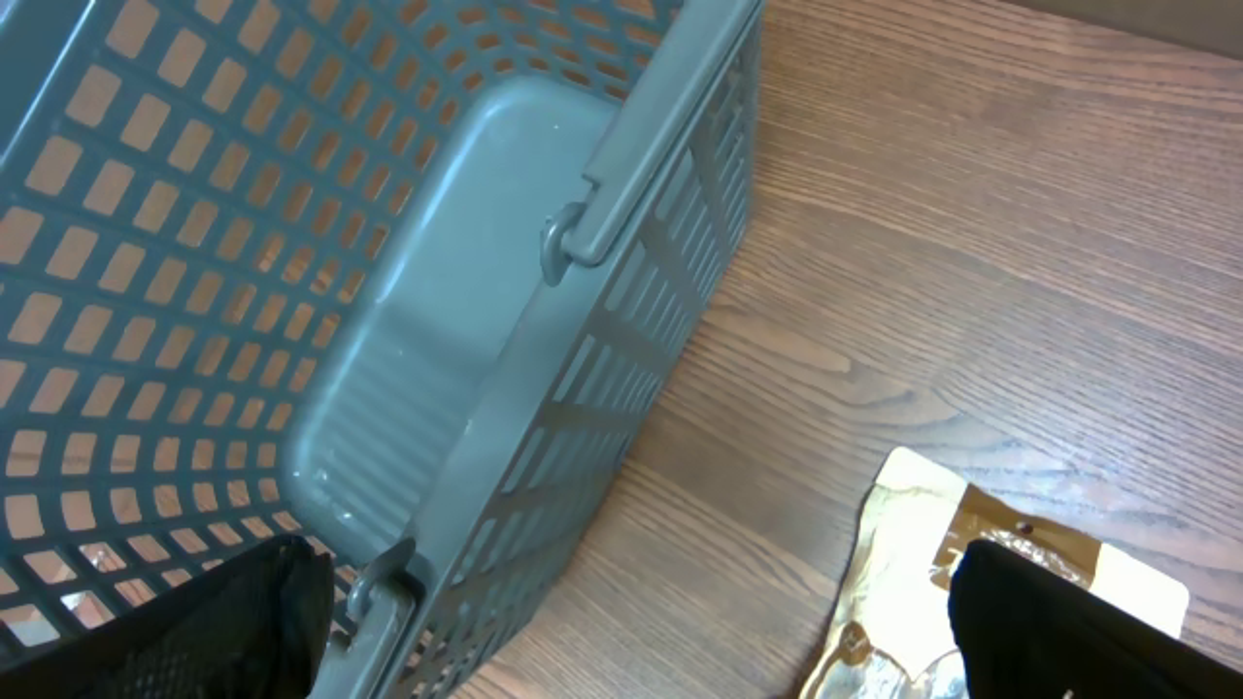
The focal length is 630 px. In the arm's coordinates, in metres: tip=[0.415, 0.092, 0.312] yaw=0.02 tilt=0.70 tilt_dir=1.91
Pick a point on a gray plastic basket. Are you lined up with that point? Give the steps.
Gray plastic basket: at (373, 210)
Spot straight below the gripper: (753, 503)
Gap right in the image ≈ -0.247 m
Gap up in the image ≈ 0.195 m
Image right, in the arm's axes = (cos(yaw), sin(yaw)) = (cos(0.02), sin(0.02)) = (1.000, 0.020)
Image up, in the arm's axes = (-sin(yaw), cos(yaw)) = (-0.020, 1.000)
Move = gap right × image right + gap up × image up = -0.247 × (1.000, 0.020) + 0.195 × (-0.020, 1.000) = (-0.251, 0.190) m
New position = tip + move = (0.415, 0.092) + (-0.251, 0.190) = (0.164, 0.282) m
Length of the move = √((-0.251)² + 0.190²) = 0.315 m
Lined up (within 0.02 m)? 0.315 ≥ 0.02, so no
